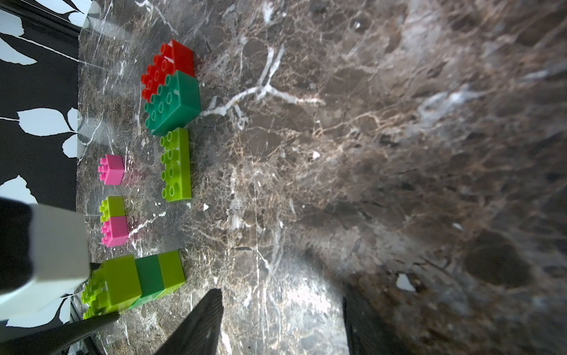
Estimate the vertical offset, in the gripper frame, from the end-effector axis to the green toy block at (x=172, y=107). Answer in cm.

up by 6.5 cm

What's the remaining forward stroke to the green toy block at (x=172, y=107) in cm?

12.1 cm

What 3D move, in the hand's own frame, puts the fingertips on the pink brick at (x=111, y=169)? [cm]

left by 25.6 cm / down by 2.8 cm / forward by 20.8 cm

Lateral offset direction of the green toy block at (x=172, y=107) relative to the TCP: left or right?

left

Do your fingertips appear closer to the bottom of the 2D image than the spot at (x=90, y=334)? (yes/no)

no

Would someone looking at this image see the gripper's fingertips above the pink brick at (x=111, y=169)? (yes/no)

no

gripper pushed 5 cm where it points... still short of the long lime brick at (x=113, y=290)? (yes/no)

no

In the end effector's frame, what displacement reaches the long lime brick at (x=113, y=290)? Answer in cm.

left by 12.3 cm / down by 4.1 cm / forward by 3.2 cm

